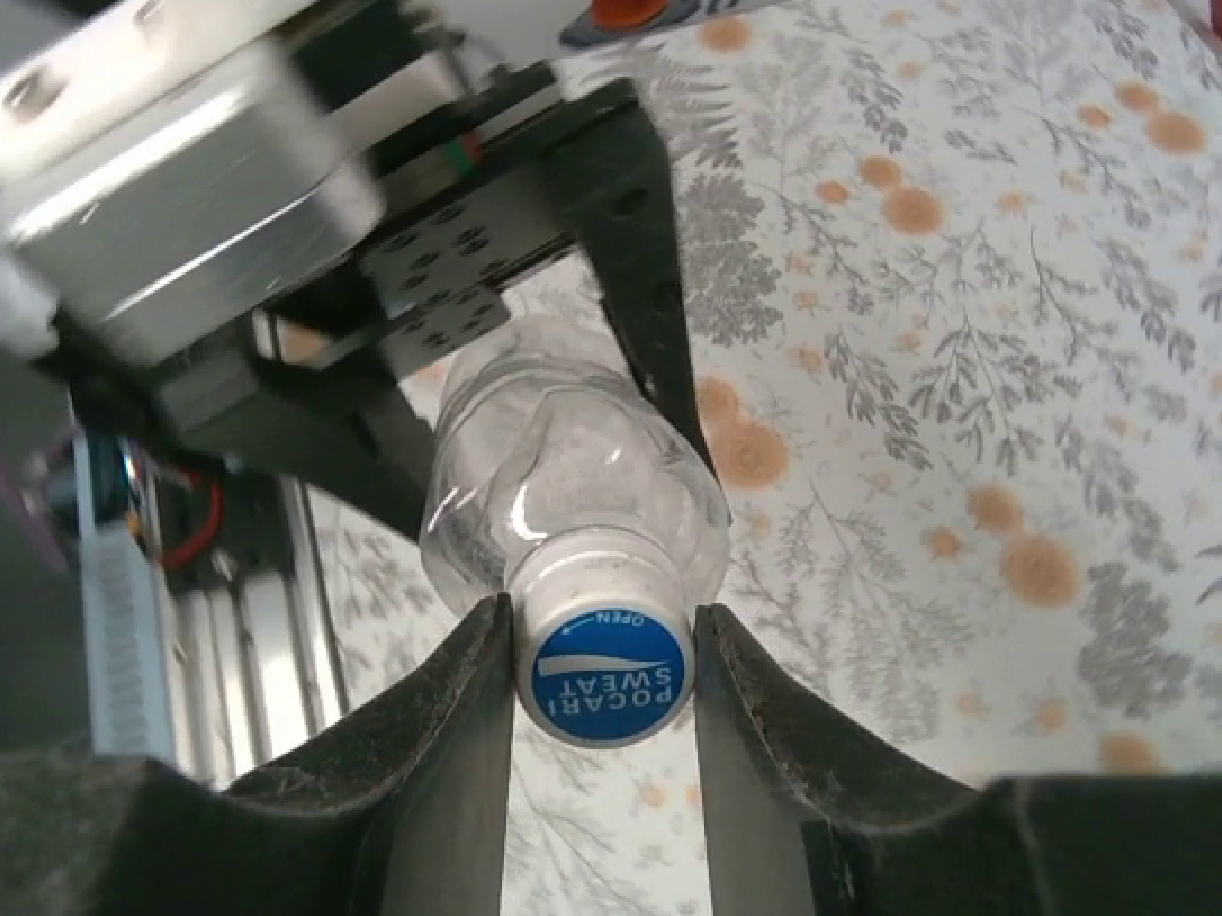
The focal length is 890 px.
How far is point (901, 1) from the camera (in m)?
0.687
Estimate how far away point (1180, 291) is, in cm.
56.0
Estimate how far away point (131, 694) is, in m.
0.477
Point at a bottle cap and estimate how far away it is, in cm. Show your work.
Position in the image: (606, 644)
Edge pixels: (593, 531), (612, 746)
Size in pixels = sqrt((612 - 593)^2 + (746 - 531)^2) = 216 px
True size ≈ 3.5 cm
Depth = focal length * true size / size in pixels = 890 * 3.5 / 216 = 14.4 cm
